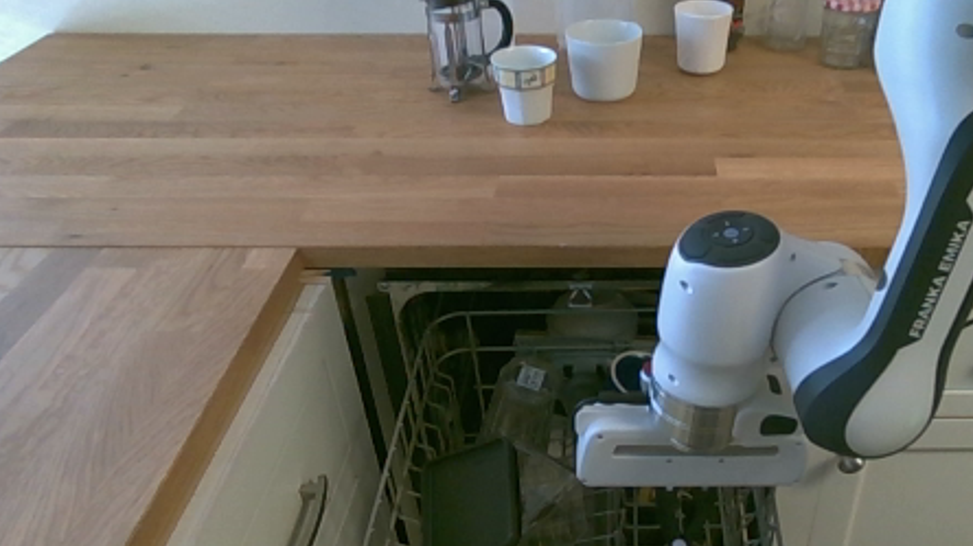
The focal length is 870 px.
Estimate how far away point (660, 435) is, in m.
0.711
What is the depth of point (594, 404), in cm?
70.5
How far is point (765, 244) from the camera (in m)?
0.597
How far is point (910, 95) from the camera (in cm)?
48.3
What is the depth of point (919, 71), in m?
0.479
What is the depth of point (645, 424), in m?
0.707
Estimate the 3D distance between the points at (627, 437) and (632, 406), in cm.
2.5
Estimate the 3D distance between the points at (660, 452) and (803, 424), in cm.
19.5
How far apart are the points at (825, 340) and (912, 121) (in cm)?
15.8
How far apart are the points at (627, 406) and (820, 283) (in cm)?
19.0
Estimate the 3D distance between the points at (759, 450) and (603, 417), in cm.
13.6
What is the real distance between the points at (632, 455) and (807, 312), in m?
0.202
